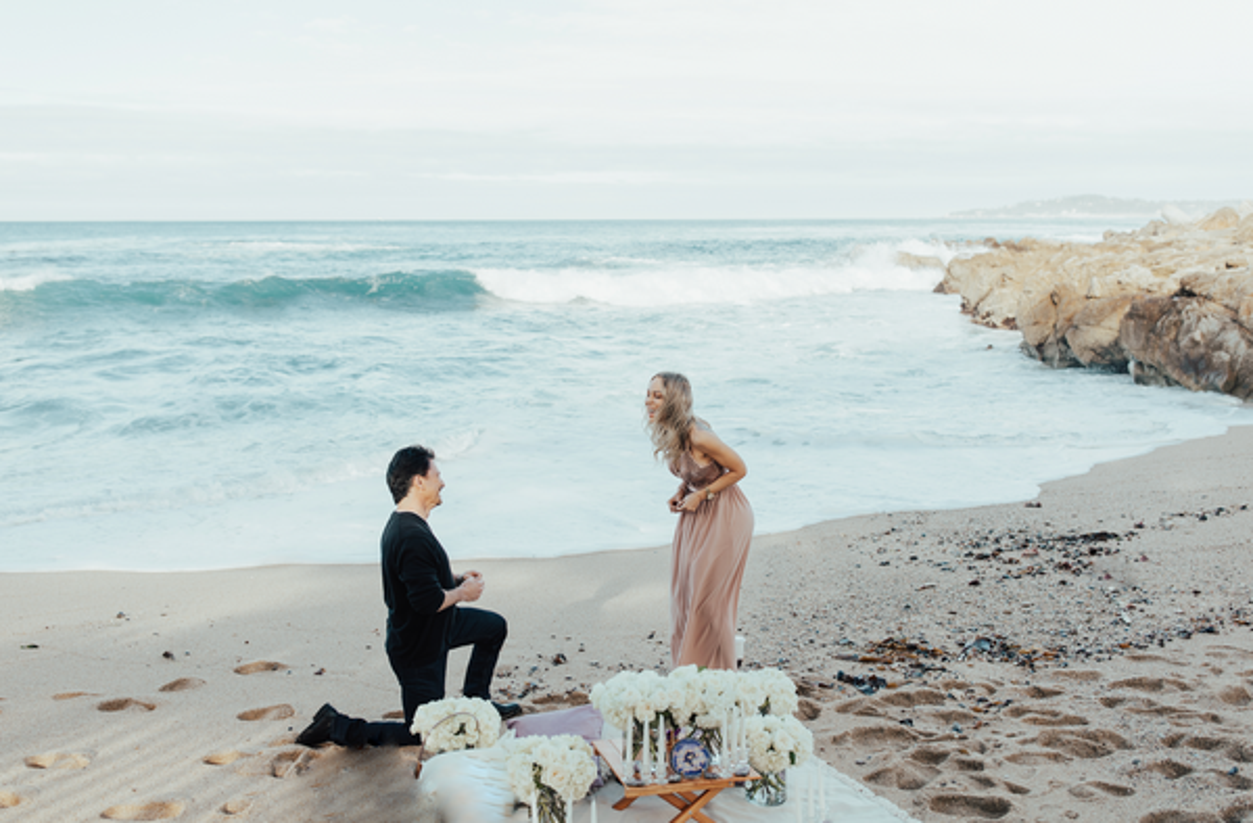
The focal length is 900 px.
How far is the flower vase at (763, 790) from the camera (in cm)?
354.9
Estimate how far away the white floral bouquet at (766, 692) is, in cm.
320.5
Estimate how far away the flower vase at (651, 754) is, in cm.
321.9
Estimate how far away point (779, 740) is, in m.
3.098
